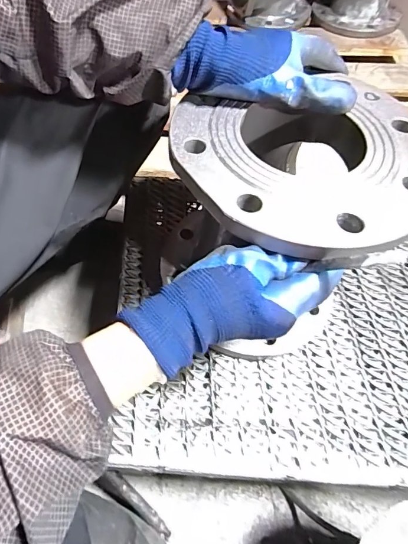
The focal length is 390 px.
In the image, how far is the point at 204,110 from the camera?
0.332m

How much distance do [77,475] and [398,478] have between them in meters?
0.338

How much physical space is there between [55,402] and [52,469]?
40mm

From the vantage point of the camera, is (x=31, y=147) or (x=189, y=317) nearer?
(x=189, y=317)

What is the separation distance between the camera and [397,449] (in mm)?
472

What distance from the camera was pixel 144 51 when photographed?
28.1cm

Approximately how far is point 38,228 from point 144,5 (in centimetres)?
24.2

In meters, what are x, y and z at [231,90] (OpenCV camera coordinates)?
(0.022, -0.156, 0.317)

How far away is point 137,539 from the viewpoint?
543 millimetres

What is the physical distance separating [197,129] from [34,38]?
15.2 centimetres

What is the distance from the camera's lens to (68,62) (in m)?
0.265

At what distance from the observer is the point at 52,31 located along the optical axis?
241 mm

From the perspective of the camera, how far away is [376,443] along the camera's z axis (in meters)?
0.472

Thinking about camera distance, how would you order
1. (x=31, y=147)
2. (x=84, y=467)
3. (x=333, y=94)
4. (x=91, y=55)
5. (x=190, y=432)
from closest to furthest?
(x=84, y=467) < (x=91, y=55) < (x=333, y=94) < (x=31, y=147) < (x=190, y=432)

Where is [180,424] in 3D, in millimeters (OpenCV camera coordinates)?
(-31, 159, 453)

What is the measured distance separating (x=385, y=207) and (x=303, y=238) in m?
0.068

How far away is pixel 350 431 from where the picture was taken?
0.475 meters

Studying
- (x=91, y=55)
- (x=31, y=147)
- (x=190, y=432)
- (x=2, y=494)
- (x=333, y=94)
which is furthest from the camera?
(x=190, y=432)

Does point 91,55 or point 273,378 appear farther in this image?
point 273,378

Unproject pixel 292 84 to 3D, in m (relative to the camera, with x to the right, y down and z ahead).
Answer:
(0.070, -0.156, 0.313)

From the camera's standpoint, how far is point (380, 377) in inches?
20.02

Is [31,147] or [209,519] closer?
[31,147]

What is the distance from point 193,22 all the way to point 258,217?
0.156 m
